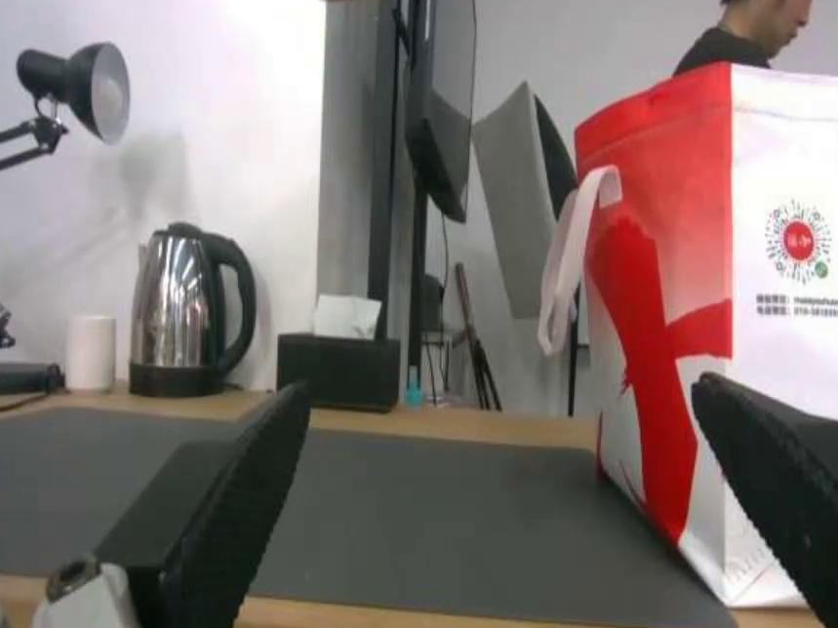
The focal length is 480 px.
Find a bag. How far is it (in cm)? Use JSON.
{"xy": [774, 284], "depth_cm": 32.9}
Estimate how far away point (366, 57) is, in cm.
114.8
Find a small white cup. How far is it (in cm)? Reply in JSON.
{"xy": [90, 351], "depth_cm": 79.6}
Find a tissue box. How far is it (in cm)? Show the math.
Pixel: (339, 368)
Endpoints: (277, 367), (399, 377)
Size in pixels = √((399 - 277)² + (377 - 367)²) = 122 px
Physical size ≈ 21.7 cm
Depth = focal length · physical size / size in pixels = 480 · 21.7 / 122 = 85.4 cm
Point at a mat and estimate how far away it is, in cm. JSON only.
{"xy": [402, 519], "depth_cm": 43.2}
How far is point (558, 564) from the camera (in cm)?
37.4
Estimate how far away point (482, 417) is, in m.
0.89
